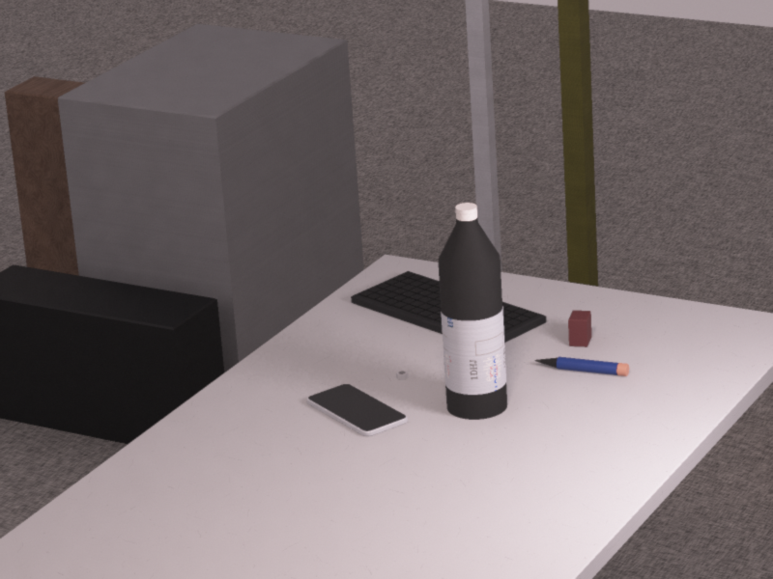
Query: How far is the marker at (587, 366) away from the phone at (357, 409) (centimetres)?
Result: About 35 centimeters.
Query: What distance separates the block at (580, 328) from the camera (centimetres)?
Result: About 385 centimeters.
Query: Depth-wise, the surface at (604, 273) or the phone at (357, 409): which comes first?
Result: The phone at (357, 409).
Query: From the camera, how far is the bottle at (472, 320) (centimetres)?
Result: About 360 centimeters.
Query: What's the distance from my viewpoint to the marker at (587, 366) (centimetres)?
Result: About 377 centimeters.
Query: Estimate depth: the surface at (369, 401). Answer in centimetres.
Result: About 372 centimeters.
